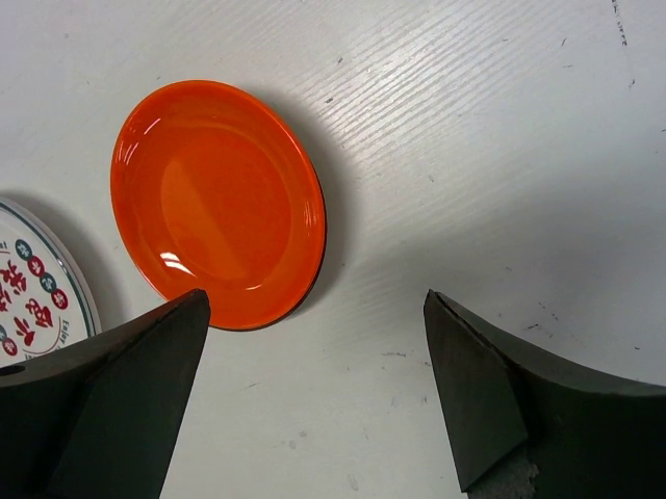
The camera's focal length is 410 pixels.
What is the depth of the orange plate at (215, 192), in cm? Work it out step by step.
True span: about 14.8 cm
Opposite edges: (160, 88), (276, 320)
Apparent span = sqrt((276 - 160)^2 + (320 - 88)^2) = 259 px
Depth = focal length * true span / apparent span = 410 * 14.8 / 259 = 23.4 cm
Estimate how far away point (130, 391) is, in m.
0.093
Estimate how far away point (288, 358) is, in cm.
28.9
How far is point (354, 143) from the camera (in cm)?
23.5
